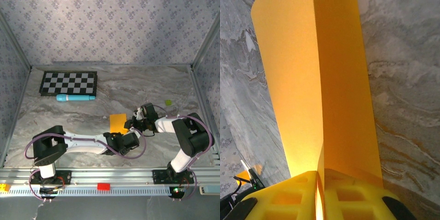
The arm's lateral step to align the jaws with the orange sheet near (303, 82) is 0.9 centimetres to the left.
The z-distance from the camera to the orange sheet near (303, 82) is 9.9 centimetres.
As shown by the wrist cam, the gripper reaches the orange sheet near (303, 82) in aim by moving up.
